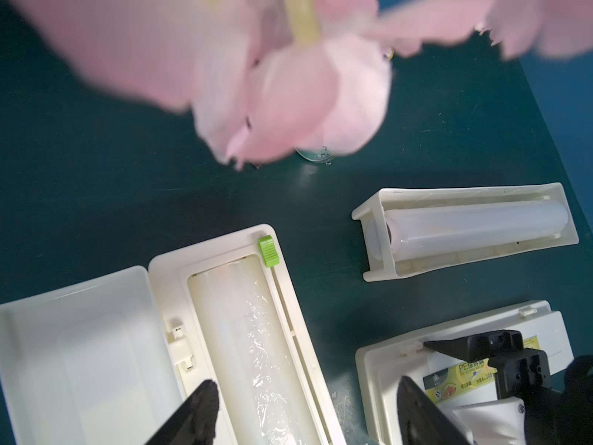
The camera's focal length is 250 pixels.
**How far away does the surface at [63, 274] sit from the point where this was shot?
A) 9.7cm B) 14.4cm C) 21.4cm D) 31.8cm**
C

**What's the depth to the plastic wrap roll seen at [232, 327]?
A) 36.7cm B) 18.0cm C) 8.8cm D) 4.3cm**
B

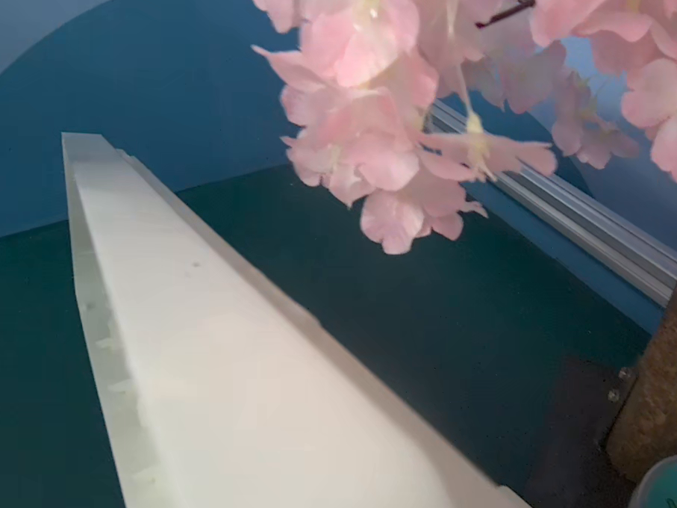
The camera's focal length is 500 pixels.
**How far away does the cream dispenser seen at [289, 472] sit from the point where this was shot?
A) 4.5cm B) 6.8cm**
A

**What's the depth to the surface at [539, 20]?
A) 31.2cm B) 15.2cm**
B

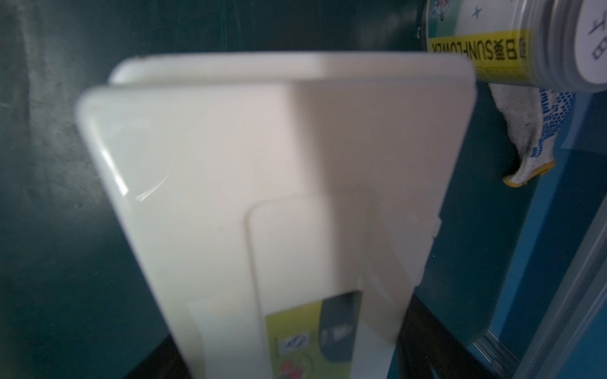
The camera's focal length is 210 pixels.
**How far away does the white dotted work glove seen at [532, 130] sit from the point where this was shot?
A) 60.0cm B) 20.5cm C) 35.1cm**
B

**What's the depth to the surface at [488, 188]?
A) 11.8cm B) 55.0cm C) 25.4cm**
C

